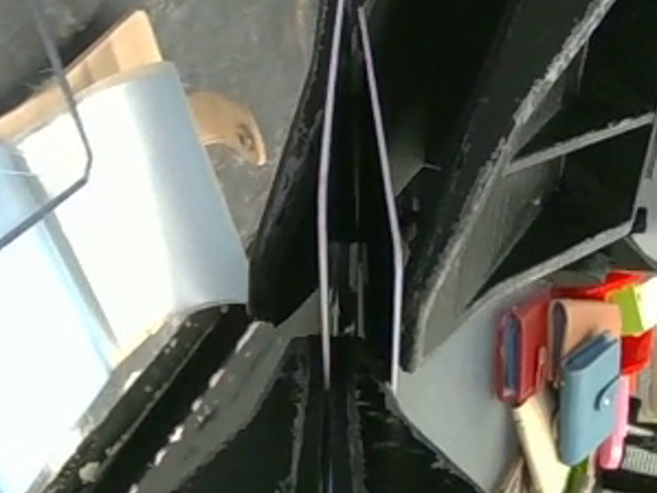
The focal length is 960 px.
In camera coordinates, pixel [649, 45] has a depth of 0.18 m.
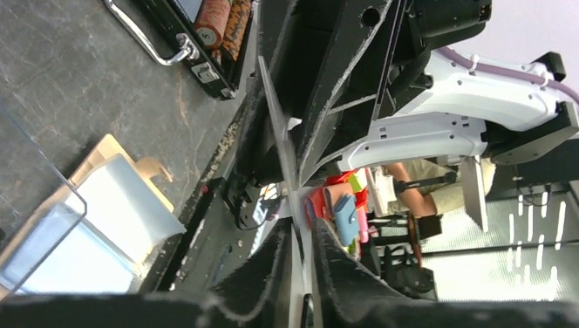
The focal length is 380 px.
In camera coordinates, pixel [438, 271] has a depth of 4.35 m.
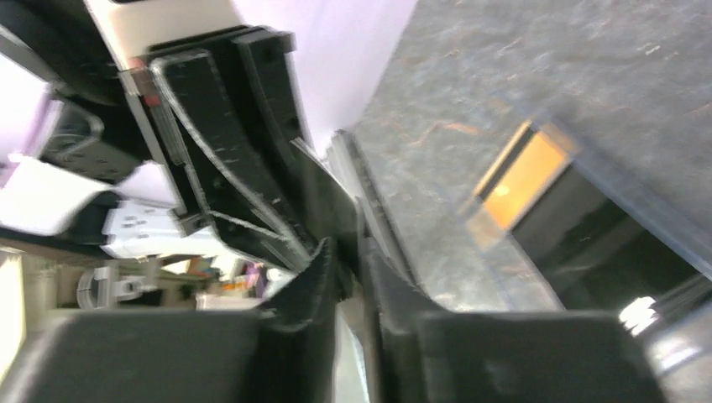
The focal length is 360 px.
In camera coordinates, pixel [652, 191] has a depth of 0.23 m.
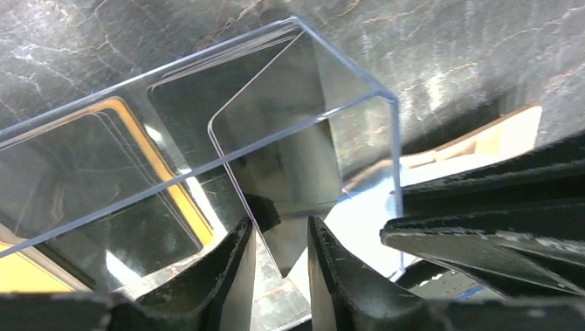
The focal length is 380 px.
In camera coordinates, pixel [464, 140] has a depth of 0.19 m.
